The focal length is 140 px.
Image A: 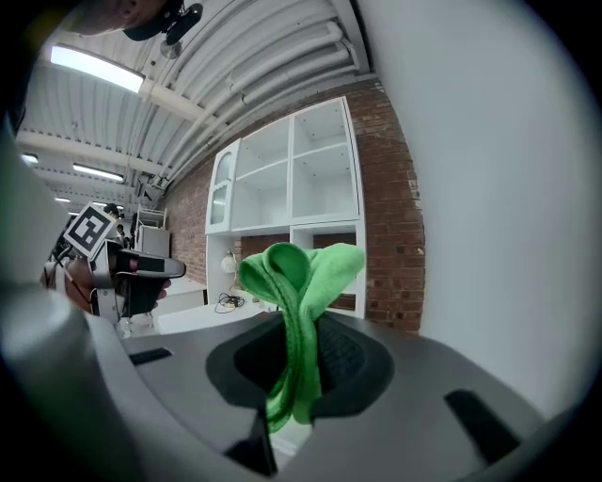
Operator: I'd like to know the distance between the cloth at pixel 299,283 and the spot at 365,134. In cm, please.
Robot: 105.7
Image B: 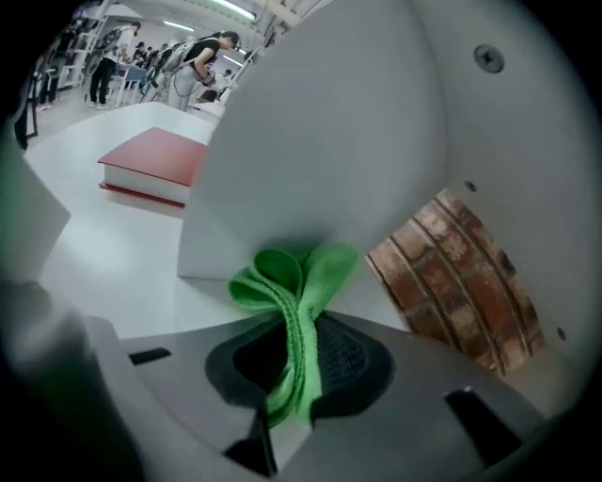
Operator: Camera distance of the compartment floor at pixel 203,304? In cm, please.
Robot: 9.7
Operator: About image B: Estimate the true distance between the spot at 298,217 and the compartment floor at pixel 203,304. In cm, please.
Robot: 10.3
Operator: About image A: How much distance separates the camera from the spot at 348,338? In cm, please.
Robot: 6.6
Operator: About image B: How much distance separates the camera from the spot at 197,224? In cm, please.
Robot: 6.9
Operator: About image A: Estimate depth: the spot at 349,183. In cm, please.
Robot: 73.4
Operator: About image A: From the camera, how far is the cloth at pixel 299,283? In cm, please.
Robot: 10.2
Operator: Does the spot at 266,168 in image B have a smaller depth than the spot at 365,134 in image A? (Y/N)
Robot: Y
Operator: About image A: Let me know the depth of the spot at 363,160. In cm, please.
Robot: 75.7
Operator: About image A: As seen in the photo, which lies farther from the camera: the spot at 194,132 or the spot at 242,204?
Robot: spot at 194,132
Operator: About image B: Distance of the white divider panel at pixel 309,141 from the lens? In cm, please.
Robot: 5.8
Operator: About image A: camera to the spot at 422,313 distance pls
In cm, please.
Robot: 56.7
